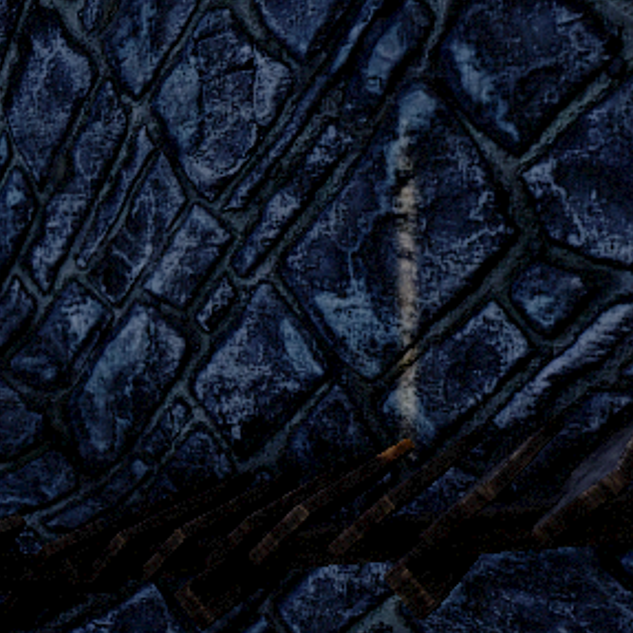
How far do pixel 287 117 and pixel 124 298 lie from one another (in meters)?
1.48

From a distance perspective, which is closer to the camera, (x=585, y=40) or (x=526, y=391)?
(x=585, y=40)

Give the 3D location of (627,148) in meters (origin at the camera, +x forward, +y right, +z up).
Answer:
(2.88, 1.21, 0.62)

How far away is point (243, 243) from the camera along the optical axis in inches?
151

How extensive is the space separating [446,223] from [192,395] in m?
1.79

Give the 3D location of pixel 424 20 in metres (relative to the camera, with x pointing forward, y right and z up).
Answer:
(3.25, 0.46, 1.20)

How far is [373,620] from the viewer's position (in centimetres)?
364

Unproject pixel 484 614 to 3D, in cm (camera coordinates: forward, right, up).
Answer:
(331, 84, -150)

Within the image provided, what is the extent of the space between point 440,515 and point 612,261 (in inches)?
50.0

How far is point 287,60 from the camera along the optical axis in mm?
3602

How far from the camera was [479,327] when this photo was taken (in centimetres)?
322

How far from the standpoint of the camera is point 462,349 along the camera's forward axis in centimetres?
327

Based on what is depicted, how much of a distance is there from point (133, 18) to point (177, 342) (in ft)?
5.55

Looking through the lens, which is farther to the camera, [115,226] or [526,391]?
[115,226]

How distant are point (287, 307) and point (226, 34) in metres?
1.34

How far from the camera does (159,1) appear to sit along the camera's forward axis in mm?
3946

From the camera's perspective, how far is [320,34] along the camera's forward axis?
3501 millimetres

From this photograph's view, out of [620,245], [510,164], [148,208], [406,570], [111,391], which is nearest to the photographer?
[406,570]

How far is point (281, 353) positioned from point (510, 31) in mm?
1786

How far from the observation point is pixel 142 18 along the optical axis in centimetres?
402

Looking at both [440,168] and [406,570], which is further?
[440,168]

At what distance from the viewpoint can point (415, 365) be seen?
3.40 metres

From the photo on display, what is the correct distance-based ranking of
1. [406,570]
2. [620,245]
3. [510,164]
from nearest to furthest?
[406,570] < [620,245] < [510,164]
